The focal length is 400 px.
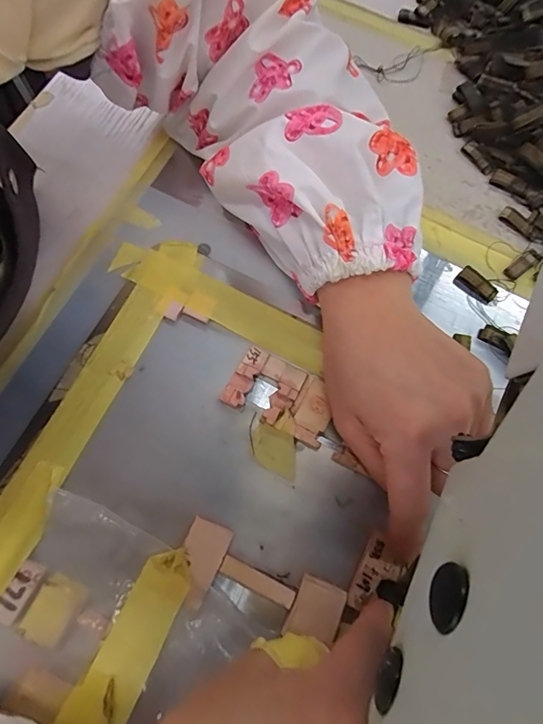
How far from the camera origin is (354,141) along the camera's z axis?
18.2cm

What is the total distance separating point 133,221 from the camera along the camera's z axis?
25.3cm

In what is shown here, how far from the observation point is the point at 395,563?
0.204 meters

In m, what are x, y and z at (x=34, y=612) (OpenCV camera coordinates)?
(-0.109, 0.114, 0.188)

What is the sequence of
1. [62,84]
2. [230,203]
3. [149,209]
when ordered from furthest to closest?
[62,84] → [149,209] → [230,203]

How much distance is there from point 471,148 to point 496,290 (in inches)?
4.28

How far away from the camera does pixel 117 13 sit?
173 millimetres

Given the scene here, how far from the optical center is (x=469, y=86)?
11.25 inches

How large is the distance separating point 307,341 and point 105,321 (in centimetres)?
11.9

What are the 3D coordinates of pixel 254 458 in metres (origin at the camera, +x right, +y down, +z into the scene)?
(-0.009, 0.051, 0.215)

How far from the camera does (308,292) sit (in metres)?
0.212

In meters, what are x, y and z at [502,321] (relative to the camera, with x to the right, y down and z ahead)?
(0.141, -0.025, 0.243)

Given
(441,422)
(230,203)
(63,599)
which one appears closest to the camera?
(441,422)

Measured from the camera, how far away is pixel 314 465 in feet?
0.717

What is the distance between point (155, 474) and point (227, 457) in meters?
0.039

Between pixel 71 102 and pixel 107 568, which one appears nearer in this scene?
pixel 107 568

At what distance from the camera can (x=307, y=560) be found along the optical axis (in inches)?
8.08

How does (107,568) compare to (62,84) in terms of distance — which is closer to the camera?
(107,568)

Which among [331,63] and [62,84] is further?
[62,84]

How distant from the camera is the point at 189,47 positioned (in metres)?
0.196

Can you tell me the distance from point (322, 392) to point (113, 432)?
11.8cm

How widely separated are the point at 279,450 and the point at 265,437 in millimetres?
10

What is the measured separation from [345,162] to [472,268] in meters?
0.119
